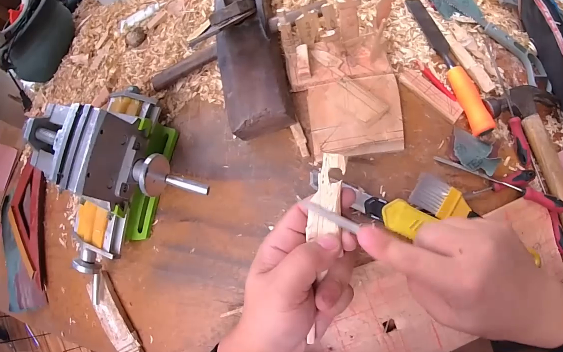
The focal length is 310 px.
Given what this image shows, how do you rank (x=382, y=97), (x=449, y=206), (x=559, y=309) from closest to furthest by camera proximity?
1. (x=559, y=309)
2. (x=449, y=206)
3. (x=382, y=97)

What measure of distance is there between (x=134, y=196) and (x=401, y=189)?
0.29 m

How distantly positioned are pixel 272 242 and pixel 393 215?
4.55 inches

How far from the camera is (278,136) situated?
318 millimetres

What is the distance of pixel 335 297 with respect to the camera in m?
0.20

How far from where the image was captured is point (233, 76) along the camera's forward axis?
301mm

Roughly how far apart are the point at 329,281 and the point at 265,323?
54mm

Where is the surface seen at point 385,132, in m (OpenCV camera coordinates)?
(0.100, -0.043, 0.286)

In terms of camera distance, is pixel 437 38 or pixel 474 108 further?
pixel 437 38

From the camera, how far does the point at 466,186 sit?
26.5 centimetres

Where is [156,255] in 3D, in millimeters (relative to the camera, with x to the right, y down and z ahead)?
(-150, 87, 331)

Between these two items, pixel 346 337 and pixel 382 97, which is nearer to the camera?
pixel 346 337

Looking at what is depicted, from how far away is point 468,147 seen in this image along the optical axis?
0.845 ft

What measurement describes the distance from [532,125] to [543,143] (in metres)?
0.02

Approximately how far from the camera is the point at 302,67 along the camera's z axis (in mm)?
296

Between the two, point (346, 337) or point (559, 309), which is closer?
point (559, 309)

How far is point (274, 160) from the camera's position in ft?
1.04

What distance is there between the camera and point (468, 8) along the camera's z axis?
0.973 feet

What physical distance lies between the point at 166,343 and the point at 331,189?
0.898ft

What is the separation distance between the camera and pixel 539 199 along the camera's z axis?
22.3cm

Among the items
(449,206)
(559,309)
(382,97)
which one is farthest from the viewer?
(382,97)

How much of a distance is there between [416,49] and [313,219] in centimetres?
23.6

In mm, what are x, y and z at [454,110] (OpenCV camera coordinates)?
(173, -71, 275)
